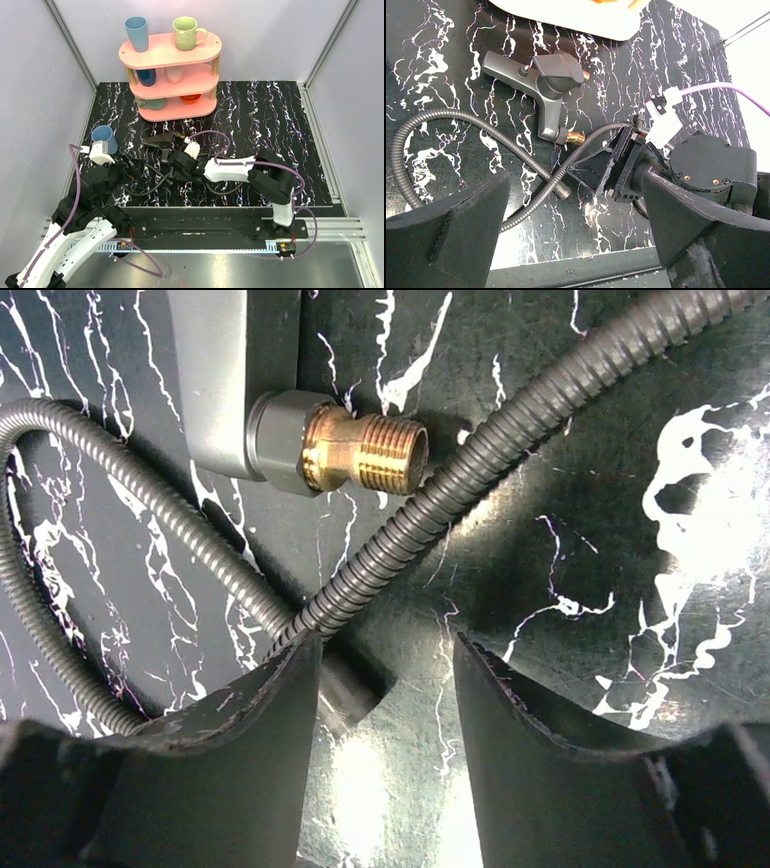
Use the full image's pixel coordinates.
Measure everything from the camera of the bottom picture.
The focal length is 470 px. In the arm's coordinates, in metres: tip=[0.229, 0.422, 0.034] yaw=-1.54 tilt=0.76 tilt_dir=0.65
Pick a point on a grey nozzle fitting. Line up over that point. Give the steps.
Grey nozzle fitting: pixel (223, 374)
Spot straight below the gripper: (410, 626)
Error right in the picture ≈ -0.042 m
Error up in the picture ≈ 0.080 m
Picture right, in the arm's axes = (cos(yaw), sin(yaw)) = (cos(-1.54), sin(-1.54)) = (0.031, -1.000)
Picture up, in the arm's axes = (-sin(yaw), cos(yaw)) = (1.000, 0.031)
Move = error right × picture right + error up × picture up = -0.042 × (0.031, -1.000) + 0.080 × (1.000, 0.031) = (0.079, 0.044) m
Goal = tip + move = (0.229, 0.422) + (0.079, 0.044) = (0.308, 0.466) m
Length of the move = √(0.079² + 0.044²) = 0.090 m
Lined up before the move (within 0.02 m)? 0.090 ≥ 0.02, so no
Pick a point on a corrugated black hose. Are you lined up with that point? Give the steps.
Corrugated black hose: pixel (507, 422)
Spot straight below the gripper: (410, 626)
Error right in the picture ≈ 0.034 m
Error up in the picture ≈ 0.066 m
Picture right, in the arm's axes = (cos(yaw), sin(yaw)) = (cos(-1.54), sin(-1.54)) = (0.031, -1.000)
Picture up, in the arm's axes = (-sin(yaw), cos(yaw)) = (1.000, 0.031)
Move = error right × picture right + error up × picture up = 0.034 × (0.031, -1.000) + 0.066 × (1.000, 0.031) = (0.067, -0.032) m
Goal = tip + move = (0.229, 0.422) + (0.067, -0.032) = (0.296, 0.390) m
Length of the move = √(0.067² + (-0.032)²) = 0.074 m
Lined up (within 0.02 m)? 0.074 ≥ 0.02, so no
